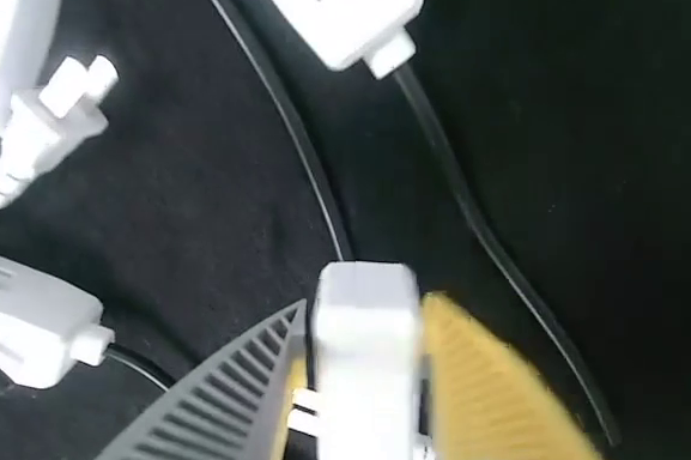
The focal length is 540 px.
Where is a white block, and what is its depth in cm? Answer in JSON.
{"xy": [362, 415], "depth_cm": 12.2}
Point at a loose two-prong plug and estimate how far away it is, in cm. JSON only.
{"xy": [47, 119], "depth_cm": 13.5}
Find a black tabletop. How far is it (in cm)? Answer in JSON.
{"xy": [595, 133], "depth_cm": 14.8}
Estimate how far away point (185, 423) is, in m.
0.087
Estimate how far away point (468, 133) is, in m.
0.149
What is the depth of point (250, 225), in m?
0.159
